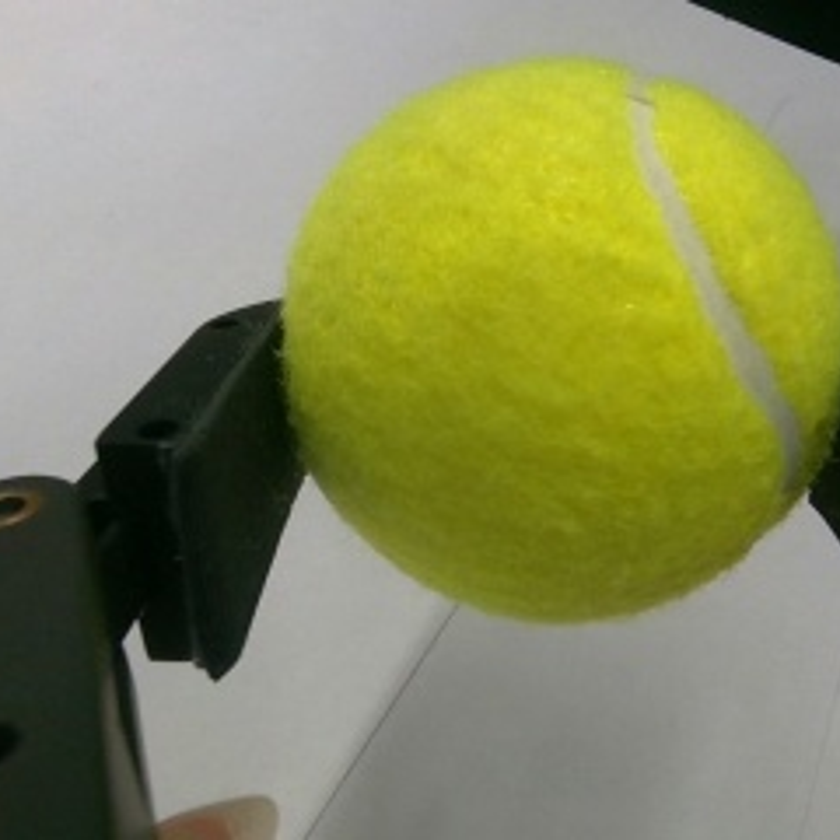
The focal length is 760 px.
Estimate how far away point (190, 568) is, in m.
0.076
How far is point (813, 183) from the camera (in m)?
0.337
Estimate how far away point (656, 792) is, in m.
0.168
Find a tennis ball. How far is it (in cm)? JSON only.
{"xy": [568, 313], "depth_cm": 6.9}
